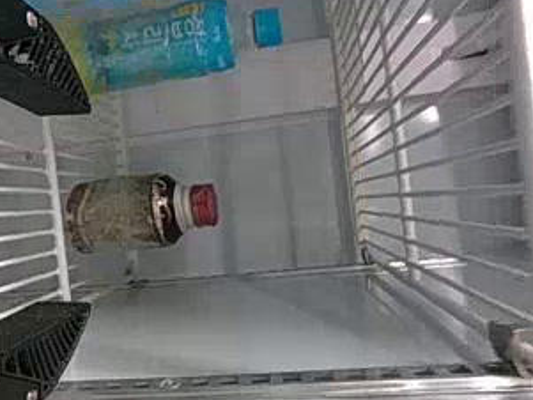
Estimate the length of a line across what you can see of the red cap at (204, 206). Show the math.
Physical size ~ 3.5 cm
Endpoints: (201, 185), (207, 225)
Size in the image = sqrt((207 - 201)**2 + (225 - 185)**2) = 40 px
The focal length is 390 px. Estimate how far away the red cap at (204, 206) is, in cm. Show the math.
Depth = focal length * physical size / size in the image = 390 * 3.5 / 40 = 34.1 cm
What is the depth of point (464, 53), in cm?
42.6
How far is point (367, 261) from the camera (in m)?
0.426
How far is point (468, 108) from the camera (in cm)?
45.1
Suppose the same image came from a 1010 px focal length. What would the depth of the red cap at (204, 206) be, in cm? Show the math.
Depth = focal length * physical size / size in the image = 1010 * 3.5 / 40 = 88.4 cm
